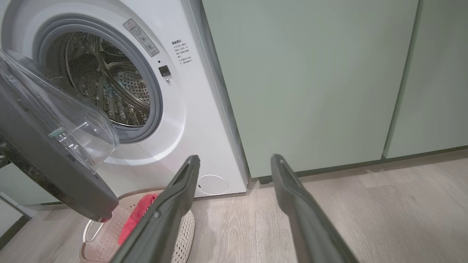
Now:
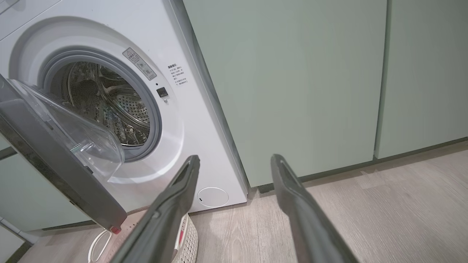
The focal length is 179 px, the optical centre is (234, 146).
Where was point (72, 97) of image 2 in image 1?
[70, 72]
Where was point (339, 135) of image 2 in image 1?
[349, 131]
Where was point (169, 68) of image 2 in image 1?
[173, 44]
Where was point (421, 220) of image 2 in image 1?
[423, 225]
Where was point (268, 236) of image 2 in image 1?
[265, 228]
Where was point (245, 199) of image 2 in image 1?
[244, 189]
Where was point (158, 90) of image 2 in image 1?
[160, 69]
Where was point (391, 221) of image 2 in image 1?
[392, 223]
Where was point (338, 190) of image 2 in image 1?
[340, 186]
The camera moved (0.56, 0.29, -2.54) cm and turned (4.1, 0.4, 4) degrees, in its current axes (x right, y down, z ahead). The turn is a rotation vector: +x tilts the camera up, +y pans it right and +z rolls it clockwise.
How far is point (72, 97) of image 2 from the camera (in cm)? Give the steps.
Match in image 1: (70, 72)
Lens distortion: too large to triangulate
Estimated depth ≈ 56.6 cm
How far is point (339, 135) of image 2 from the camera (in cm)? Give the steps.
Match in image 1: (349, 131)
Lens distortion: small
Corrected for the turn = (349, 131) rotated by (-4.1, -0.4, -4) degrees = (346, 136)
Shift in x = 346 − 339 = 7 px, too small to triangulate
Estimated depth ≈ 53.1 cm
